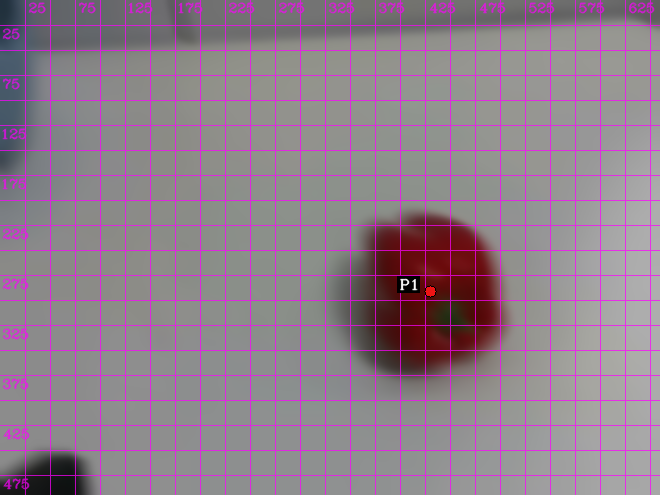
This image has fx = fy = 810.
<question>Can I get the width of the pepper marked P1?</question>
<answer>7.2 cm</answer>
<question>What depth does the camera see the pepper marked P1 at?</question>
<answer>42.0 cm</answer>
